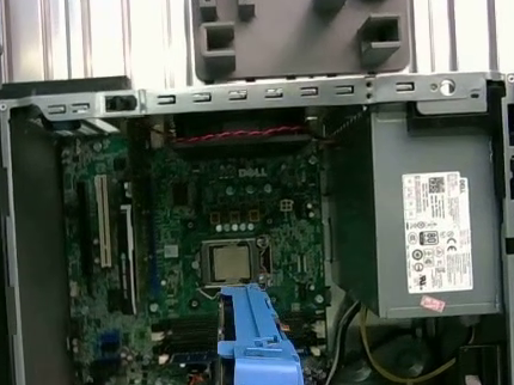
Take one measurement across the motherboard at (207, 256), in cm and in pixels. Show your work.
Real span ≈ 24.3 cm
Endpoints: (68, 264), (323, 251)
Span in pixels = √((323 − 68)² + (264 − 251)²) = 255 px
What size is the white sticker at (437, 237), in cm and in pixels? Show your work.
Real span ≈ 7.7 cm
Endpoints: (435, 172), (440, 290)
Span in pixels = √((440 − 435)² + (290 − 172)²) = 118 px
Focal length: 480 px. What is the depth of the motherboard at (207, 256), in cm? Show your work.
Distance from the camera = focal length × real span ÷ span in pixels = 480 × 24.3 ÷ 255 = 45.7 cm
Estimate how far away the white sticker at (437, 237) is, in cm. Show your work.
Distance from the camera = focal length × real span ÷ span in pixels = 480 × 7.7 ÷ 118 = 31.3 cm
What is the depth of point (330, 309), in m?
0.457
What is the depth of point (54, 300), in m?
0.401
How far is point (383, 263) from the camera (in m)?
0.307
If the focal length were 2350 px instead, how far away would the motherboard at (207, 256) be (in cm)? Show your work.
Distance from the camera = focal length × real span ÷ span in pixels = 2350 × 24.3 ÷ 255 = 223.9 cm
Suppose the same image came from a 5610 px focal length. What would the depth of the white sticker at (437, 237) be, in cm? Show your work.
Distance from the camera = focal length × real span ÷ span in pixels = 5610 × 7.7 ÷ 118 = 366.1 cm
